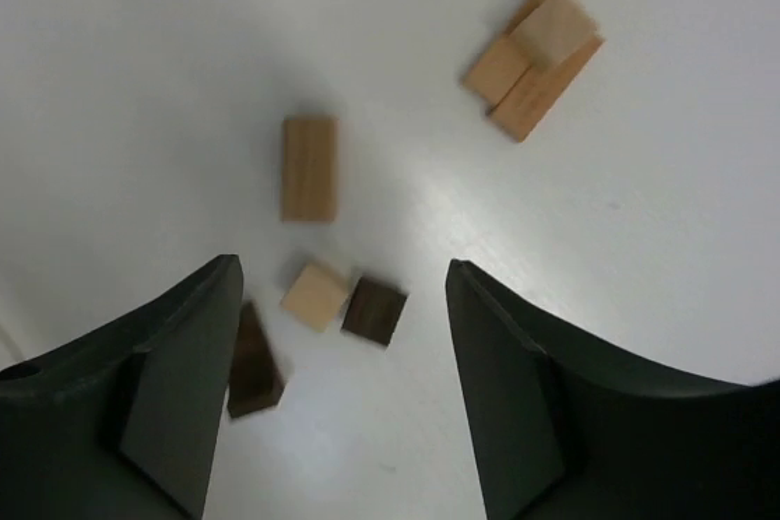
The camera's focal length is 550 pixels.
Suppose a robot labels objects in order along a horizontal pass, and the tan bar gets a later label than the wood block tower. Did it start at the left or right?
right
Between the claim that the tan cube at <315, 294> is further left than the wood block tower and the claim that the wood block tower is further left than the tan cube at <315, 294>, which is correct, the second claim or the first claim?
the first claim
If the items were numbered upward starting from the bottom of the picture, which of the tan cube at <315, 294> or the wood block tower gets the smaller number?
the tan cube
